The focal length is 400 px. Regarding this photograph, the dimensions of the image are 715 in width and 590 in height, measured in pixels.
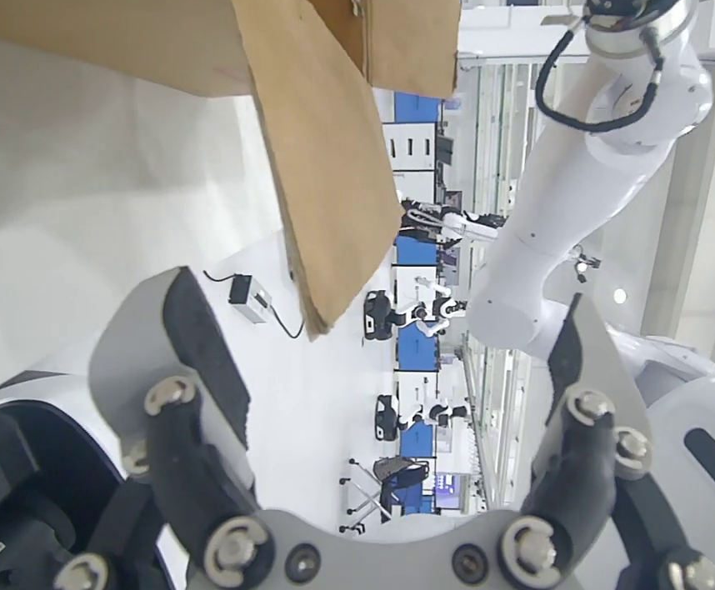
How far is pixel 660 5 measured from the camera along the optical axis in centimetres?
24.1

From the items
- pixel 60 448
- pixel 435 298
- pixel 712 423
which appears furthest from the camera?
pixel 435 298

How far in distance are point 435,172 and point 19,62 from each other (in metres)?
3.14

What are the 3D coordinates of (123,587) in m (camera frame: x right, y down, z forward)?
(-0.042, 0.052, 0.073)

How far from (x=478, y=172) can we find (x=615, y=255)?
250.5 cm

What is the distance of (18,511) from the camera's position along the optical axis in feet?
1.93

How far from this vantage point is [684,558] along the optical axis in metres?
0.06

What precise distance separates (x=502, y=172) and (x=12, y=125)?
6.90 metres

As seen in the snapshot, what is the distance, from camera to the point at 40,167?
9.04 inches

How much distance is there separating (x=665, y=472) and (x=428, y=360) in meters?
6.30

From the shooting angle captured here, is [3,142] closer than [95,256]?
Yes

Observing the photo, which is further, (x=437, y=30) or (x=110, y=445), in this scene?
(x=110, y=445)

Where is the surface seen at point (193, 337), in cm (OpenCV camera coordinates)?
(-4.2, 1.1, 10.4)

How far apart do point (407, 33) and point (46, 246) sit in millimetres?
337

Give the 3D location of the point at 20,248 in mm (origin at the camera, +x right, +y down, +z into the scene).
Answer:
(-182, -25, 220)

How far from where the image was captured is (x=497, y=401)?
262.88 inches

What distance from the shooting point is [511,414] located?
661.9 centimetres

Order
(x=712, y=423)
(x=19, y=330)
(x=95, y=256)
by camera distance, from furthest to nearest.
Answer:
(x=712, y=423) > (x=95, y=256) > (x=19, y=330)

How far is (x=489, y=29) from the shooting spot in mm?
4869

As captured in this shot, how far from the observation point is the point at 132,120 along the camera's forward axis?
0.994 feet

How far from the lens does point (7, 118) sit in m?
0.21

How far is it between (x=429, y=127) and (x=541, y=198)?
2923mm

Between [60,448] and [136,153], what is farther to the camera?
[60,448]
